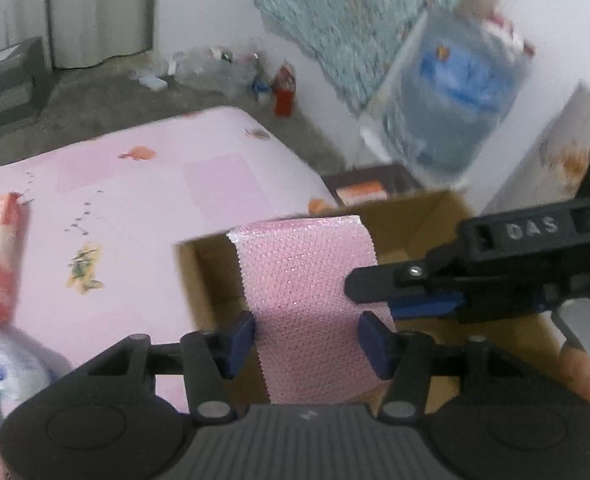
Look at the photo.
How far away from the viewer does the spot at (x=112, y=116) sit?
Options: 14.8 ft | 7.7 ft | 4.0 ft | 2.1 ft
4.0 ft
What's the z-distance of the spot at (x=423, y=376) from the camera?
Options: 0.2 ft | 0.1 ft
0.2 ft
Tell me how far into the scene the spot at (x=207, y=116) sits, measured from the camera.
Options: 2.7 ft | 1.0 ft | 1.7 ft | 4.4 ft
1.7 ft
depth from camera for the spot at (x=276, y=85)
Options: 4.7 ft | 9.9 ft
4.7 ft
